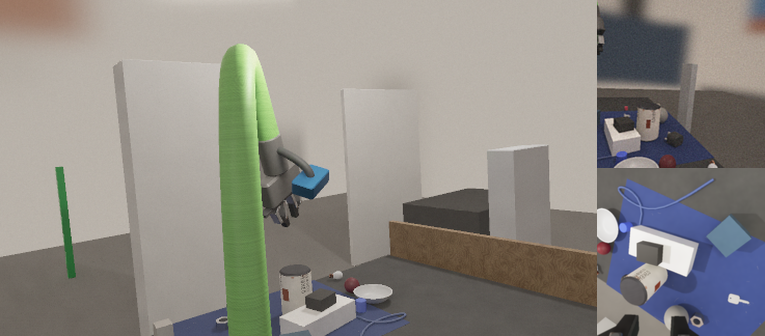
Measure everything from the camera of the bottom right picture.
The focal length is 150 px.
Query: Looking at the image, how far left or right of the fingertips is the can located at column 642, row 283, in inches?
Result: 2.3 in to the left
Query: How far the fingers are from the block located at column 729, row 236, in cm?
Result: 21.2 cm
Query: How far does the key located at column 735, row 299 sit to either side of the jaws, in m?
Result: 0.155 m to the right
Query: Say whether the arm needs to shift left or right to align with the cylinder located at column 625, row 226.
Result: Left
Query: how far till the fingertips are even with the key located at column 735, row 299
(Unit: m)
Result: 0.227 m
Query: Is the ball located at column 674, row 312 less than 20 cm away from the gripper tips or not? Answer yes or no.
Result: No
